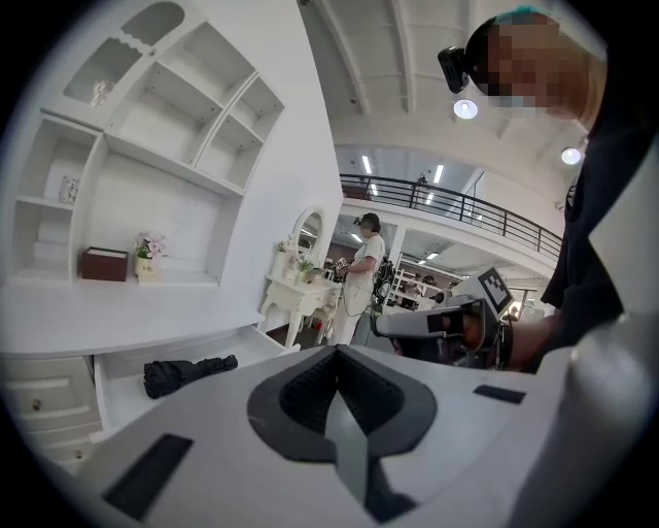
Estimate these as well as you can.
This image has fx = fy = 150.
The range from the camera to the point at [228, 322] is 0.479m.
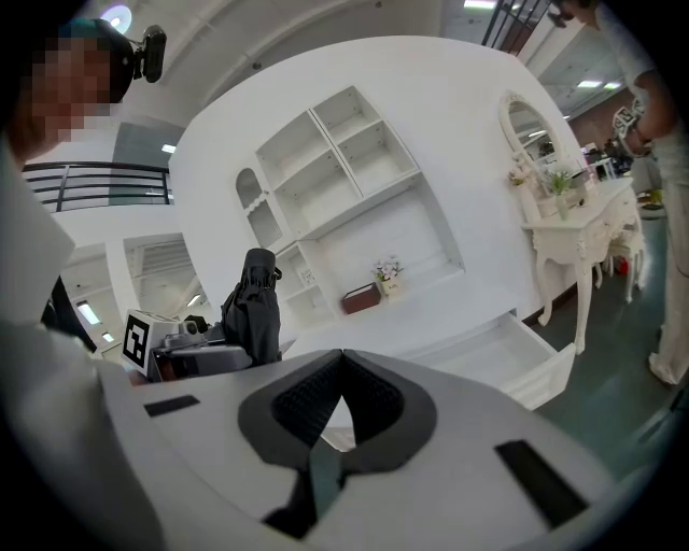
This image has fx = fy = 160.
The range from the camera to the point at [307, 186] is 0.944m.
